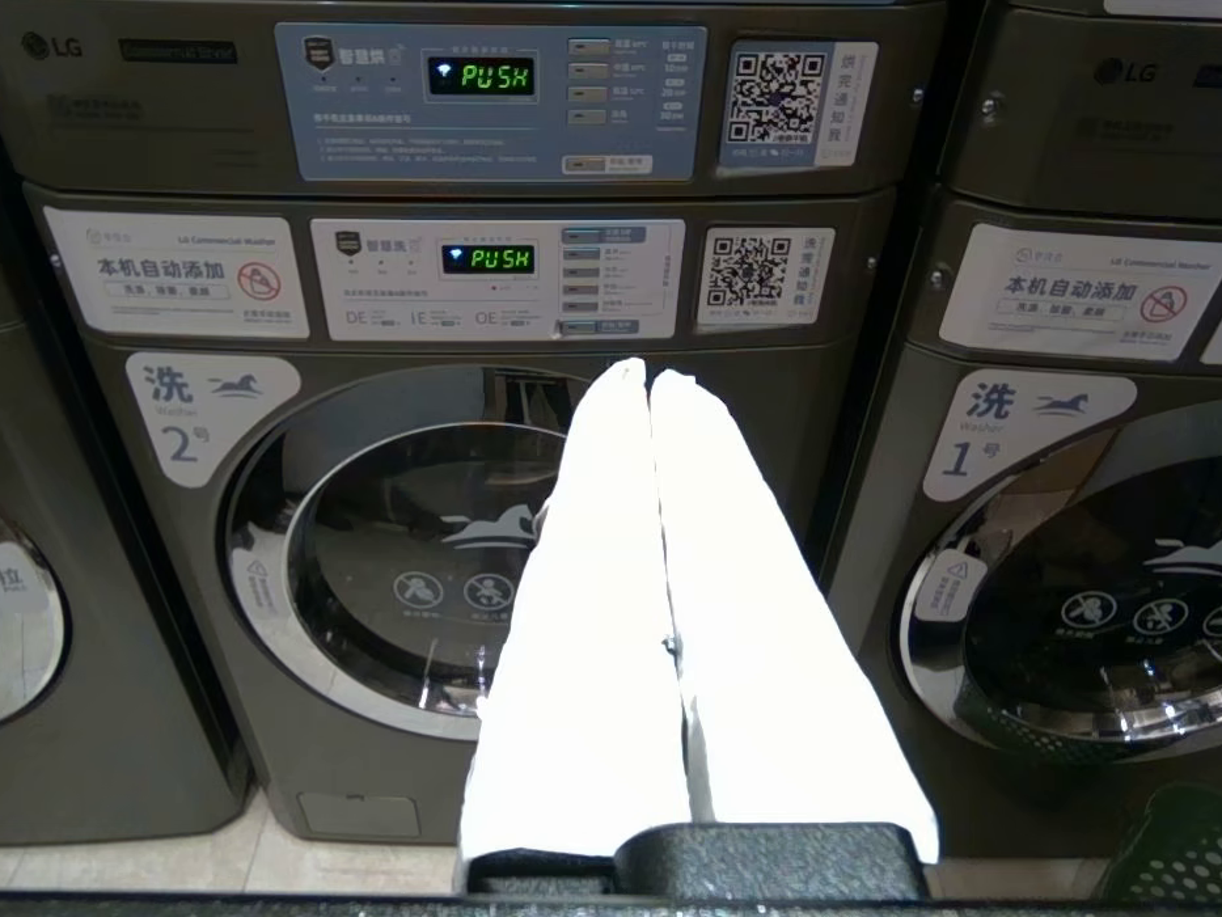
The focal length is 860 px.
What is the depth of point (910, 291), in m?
0.713
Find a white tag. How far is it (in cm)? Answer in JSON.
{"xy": [228, 296], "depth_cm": 66.8}
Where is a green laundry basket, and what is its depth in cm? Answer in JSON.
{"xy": [1205, 853], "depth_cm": 103.8}
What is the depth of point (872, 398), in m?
0.792
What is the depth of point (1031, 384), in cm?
71.8
